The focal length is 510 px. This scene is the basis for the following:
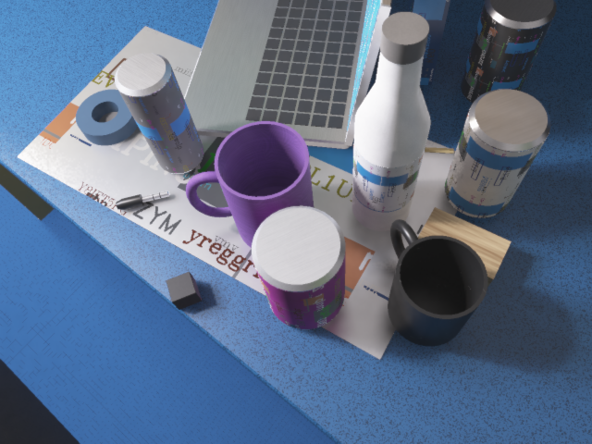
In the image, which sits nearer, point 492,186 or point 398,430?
point 398,430

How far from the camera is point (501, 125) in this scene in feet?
1.372

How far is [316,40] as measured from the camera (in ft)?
2.077

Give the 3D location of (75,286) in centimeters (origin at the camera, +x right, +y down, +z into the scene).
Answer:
(-55.5, 16.2, 127.8)

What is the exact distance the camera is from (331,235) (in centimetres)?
39.7

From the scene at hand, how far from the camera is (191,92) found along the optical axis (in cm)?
60.9

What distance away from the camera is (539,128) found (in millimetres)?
414

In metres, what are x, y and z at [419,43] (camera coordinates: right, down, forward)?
(0.078, -0.113, 0.323)

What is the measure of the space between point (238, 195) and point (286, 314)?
112mm

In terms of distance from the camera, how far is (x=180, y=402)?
112.5 cm

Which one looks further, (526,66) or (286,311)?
(526,66)

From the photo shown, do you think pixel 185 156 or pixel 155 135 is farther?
pixel 185 156

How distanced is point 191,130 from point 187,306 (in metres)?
0.181

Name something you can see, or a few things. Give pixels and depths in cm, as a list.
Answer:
- can [302,265]: 38.7 cm
- laptop [287,67]: 61.5 cm
- cube [183,290]: 48.0 cm

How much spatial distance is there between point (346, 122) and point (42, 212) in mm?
1087

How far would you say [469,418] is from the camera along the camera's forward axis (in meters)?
0.430

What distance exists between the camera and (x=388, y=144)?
0.392m

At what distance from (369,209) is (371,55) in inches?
5.52
